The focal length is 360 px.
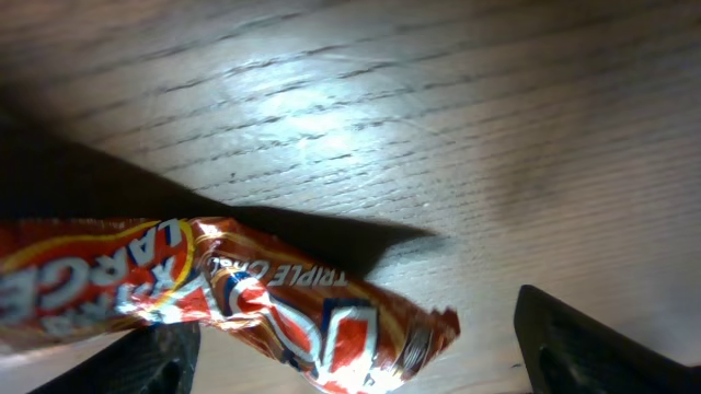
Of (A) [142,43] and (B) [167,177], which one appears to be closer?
(A) [142,43]

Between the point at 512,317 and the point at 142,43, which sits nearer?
the point at 142,43

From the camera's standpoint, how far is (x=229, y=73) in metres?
0.057

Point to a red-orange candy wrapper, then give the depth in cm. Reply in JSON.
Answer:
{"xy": [219, 290], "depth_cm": 7.1}

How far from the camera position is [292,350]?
73 mm

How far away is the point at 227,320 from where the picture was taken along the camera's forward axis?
7.2 cm

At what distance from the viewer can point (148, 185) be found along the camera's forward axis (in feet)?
0.238

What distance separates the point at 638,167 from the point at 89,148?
0.395 feet

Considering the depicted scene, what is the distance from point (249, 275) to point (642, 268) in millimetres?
143

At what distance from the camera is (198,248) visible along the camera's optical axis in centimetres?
7.0

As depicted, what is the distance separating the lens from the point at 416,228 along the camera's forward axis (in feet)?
0.310

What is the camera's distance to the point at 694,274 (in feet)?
0.462

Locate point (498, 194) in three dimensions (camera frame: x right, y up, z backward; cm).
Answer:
(3.8, 0.0, -8.8)

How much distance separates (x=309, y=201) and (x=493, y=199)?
1.81 inches

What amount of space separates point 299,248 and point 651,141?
0.087 meters

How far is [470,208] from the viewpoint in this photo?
9.1 cm

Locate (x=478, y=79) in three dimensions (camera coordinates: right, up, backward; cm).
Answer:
(2.3, 2.1, -6.2)

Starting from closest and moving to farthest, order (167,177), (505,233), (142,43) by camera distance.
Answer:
(142,43), (167,177), (505,233)
